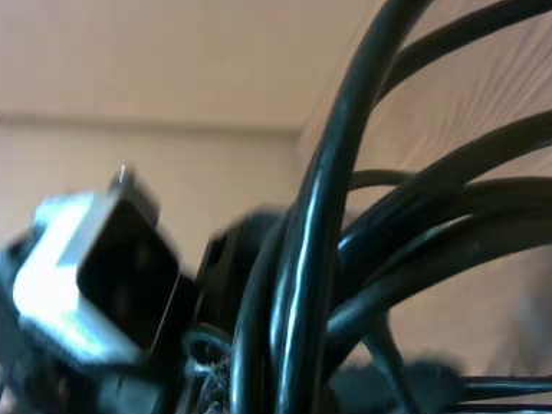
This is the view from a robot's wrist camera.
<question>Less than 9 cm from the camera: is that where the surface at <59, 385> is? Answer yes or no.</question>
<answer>No</answer>
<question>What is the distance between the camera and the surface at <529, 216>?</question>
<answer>Approx. 9.6 cm</answer>
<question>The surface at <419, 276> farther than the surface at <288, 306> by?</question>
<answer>Approx. 2.4 cm</answer>
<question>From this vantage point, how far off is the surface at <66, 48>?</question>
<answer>Approx. 75.2 cm</answer>
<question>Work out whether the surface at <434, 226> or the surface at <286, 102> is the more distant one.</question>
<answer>The surface at <286, 102></answer>
